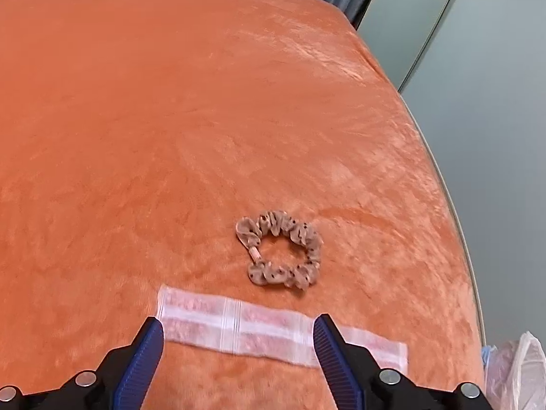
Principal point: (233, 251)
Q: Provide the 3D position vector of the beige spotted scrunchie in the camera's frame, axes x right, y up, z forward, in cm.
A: [3.1, 1.7, 24.4]
